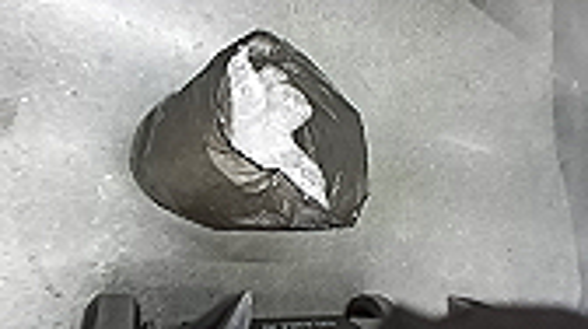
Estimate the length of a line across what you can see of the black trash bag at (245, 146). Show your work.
Real span ~ 26.6 cm
Endpoints: (189, 83), (320, 229)
Span in pixels = sqrt((320 - 189)**2 + (229 - 83)**2) = 196 px
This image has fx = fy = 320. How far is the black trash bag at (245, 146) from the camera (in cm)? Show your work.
Distance from the camera = focal length * real span / span in pixels = 320 * 26.6 / 196 = 43.4 cm
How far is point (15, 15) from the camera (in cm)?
49.2
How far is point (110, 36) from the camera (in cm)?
55.8
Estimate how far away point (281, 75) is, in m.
0.483
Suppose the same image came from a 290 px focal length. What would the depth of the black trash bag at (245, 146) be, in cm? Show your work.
Distance from the camera = focal length * real span / span in pixels = 290 * 26.6 / 196 = 39.4 cm
